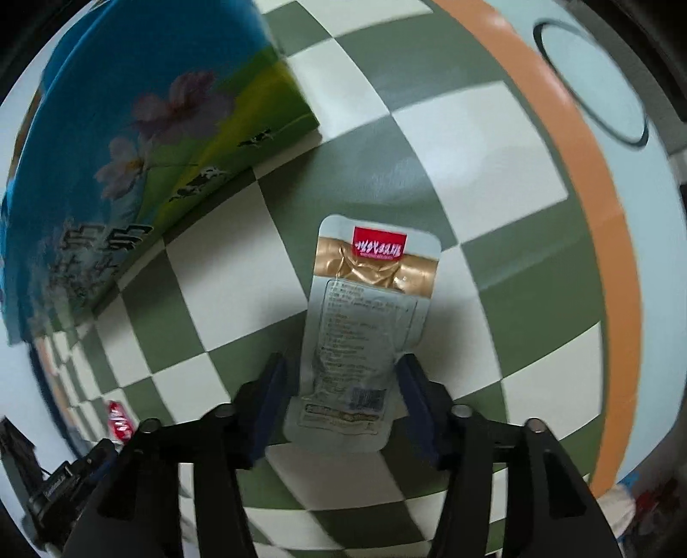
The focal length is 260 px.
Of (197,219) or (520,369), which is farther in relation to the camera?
(197,219)

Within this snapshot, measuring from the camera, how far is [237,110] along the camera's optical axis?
2.87 inches

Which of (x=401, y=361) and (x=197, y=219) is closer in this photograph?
(x=401, y=361)

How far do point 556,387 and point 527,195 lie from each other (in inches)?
4.16

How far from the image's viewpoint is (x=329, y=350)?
124 millimetres

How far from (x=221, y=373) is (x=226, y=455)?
9.7 centimetres

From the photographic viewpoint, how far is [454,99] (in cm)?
9.9

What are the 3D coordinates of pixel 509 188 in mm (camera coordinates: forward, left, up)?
(100, -80, 49)

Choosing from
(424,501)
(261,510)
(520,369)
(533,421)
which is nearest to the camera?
(533,421)

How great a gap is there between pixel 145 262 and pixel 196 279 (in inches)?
2.13

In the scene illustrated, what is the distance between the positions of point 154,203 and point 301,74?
105 millimetres

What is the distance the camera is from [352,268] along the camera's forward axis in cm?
11.7

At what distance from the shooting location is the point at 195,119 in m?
0.066

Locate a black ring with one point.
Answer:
(601, 99)

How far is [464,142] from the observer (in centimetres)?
10.2

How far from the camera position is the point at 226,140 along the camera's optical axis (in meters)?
0.088

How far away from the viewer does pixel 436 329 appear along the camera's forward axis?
0.116 meters

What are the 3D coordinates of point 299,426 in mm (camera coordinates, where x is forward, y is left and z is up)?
(132, 23, -75)
